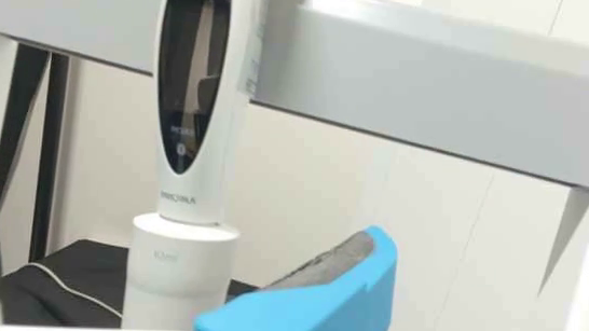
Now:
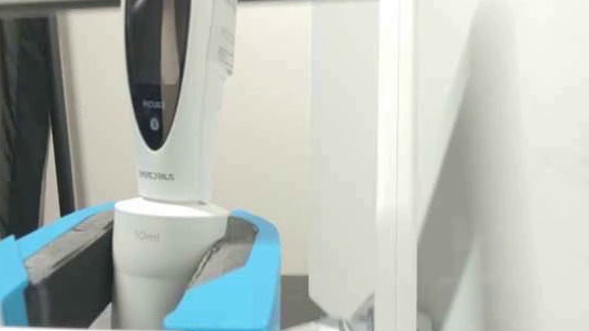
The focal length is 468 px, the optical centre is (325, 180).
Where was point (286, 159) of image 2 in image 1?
[306, 161]
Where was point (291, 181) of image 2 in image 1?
[306, 185]
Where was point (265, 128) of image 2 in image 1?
[293, 124]
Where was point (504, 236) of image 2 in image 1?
out of view
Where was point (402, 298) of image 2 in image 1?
out of view
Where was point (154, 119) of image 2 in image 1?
moved
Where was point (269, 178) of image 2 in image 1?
[283, 176]
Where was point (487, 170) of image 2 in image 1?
out of view
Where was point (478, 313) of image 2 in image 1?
out of view
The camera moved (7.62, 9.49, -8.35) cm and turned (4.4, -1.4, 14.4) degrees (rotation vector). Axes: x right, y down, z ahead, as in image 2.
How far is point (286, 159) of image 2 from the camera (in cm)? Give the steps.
Same point in image 1: (306, 161)
Lens distortion: small
Corrected for the turn = (306, 161) rotated by (-4.4, 1.4, -14.4) degrees = (318, 200)
Parallax in y = 200 - 159 = 41 px
Pixels from centre = 200 - 180 = 20 px
Depth = (focal length · move down - pixels from centre · move ahead) / parallax = (468 · 9.49 - 20 · (-8.35)) / 41 = (4441.32 - (-167)) / 41 = 4608.32 / 41 = 112.4 cm
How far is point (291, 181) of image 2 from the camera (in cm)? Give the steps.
Same point in image 1: (306, 185)
Lens distortion: small
Corrected for the turn = (306, 185) rotated by (-4.4, 1.4, -14.4) degrees = (324, 224)
Parallax in y = 224 - 181 = 43 px
Pixels from centre = 224 - 180 = 44 px
Depth = (focal length · move down - pixels from centre · move ahead) / parallax = (468 · 9.49 - 44 · (-8.35)) / 43 = (4441.32 - (-367.4)) / 43 = 4808.72 / 43 = 111.8 cm
